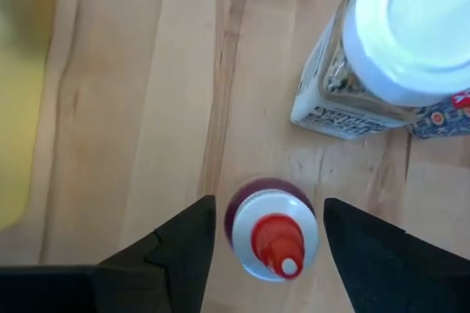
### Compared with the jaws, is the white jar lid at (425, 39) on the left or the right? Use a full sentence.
Relative to the gripper, the white jar lid at (425, 39) is on the right.

